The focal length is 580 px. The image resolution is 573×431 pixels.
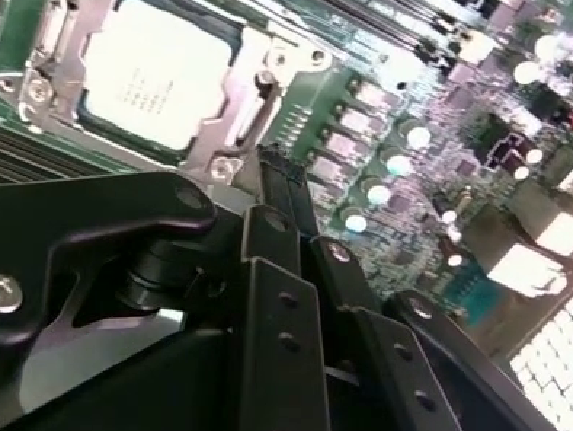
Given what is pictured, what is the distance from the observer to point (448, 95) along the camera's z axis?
0.690 feet

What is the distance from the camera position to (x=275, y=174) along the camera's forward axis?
156mm

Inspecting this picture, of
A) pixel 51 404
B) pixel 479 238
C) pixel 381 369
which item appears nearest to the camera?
pixel 51 404

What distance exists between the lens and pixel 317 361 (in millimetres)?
85

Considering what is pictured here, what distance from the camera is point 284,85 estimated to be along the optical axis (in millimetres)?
199

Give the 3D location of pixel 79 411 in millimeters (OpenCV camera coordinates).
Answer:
(-25, 23, 66)

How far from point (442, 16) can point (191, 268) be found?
13.2 centimetres

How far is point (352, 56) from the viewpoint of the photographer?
0.20 m

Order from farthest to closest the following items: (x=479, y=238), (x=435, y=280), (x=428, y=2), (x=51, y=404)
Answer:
(x=435, y=280) → (x=479, y=238) → (x=428, y=2) → (x=51, y=404)

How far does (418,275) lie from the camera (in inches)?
9.96

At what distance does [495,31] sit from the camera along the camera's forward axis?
18.7cm

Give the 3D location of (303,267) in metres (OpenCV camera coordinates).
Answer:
(0.003, 0.011, 0.126)

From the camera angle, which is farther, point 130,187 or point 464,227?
point 464,227

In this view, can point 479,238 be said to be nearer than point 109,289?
No

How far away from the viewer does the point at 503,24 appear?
184 mm

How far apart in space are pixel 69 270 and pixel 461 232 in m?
0.18

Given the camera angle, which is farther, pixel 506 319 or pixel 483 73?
pixel 506 319

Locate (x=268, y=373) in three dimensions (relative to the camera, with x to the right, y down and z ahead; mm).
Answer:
(-3, 21, 77)

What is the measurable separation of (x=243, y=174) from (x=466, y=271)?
0.13 meters

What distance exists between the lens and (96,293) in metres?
0.10

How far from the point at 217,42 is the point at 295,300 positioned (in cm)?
11.6

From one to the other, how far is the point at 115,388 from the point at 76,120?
0.479 ft

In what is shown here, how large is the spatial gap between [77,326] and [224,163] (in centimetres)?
12.1
